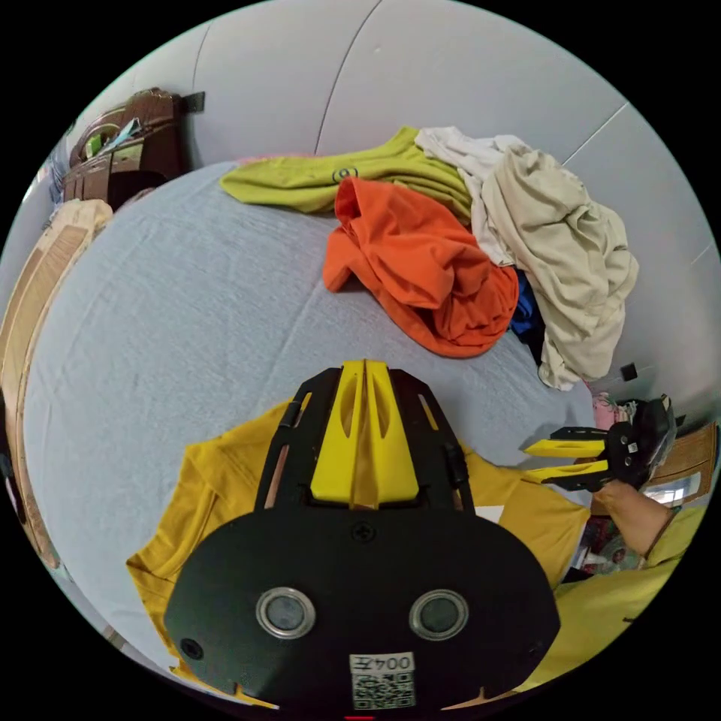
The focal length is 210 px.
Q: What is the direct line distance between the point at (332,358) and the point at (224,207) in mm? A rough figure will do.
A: 335
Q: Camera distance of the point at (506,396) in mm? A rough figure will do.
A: 328
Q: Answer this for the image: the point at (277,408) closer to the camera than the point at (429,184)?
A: yes
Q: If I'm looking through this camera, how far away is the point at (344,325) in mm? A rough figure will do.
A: 264
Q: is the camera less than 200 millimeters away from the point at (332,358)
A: no
